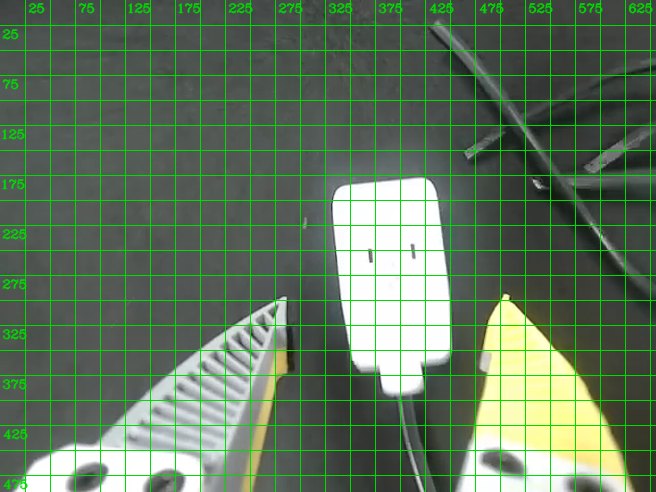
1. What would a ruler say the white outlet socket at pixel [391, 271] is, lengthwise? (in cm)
5.6 cm.
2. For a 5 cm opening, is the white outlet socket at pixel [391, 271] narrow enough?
Yep.
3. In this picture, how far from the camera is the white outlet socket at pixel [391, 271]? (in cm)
12.2 cm.
